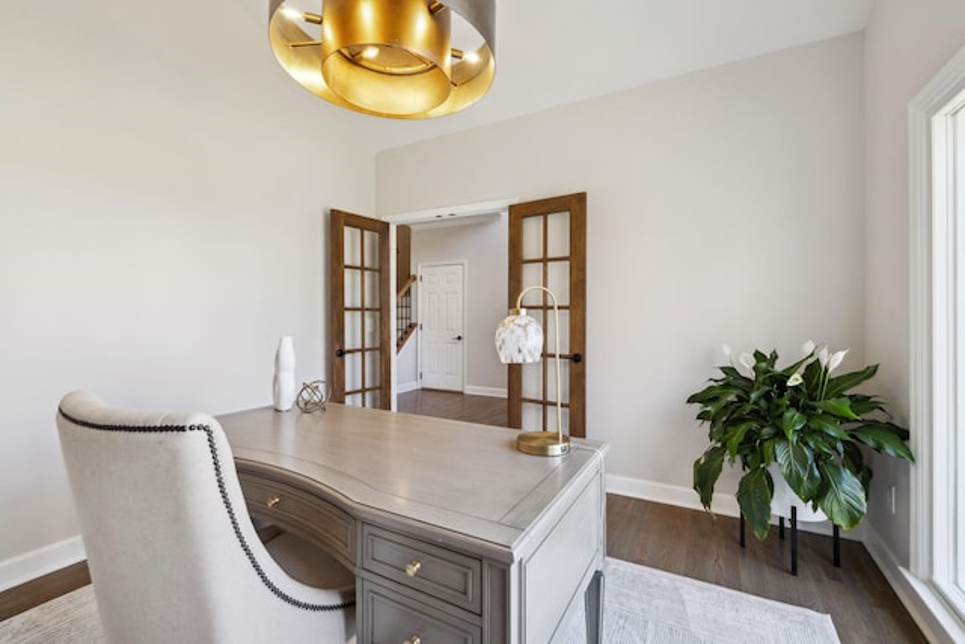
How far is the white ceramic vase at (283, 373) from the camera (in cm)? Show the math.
Edge pixels: (284, 336), (284, 412)
Physical span ~ 34.9 cm
Span in the image = 412 - 336 = 76 px
Focal length ~ 420 px
Distance from the camera = focal length * physical span / span in the image = 420 * 34.9 / 76 = 192.9 cm
